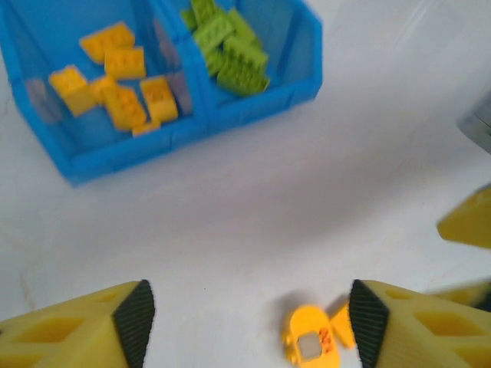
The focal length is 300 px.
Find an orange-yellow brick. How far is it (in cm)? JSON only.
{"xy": [70, 84], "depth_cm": 34.2}
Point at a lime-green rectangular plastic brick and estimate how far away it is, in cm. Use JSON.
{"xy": [210, 34], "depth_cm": 40.9}
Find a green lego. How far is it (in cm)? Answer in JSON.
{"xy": [244, 32], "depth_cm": 42.1}
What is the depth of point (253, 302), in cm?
30.4
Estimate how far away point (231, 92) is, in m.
0.409
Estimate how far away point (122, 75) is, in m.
0.390
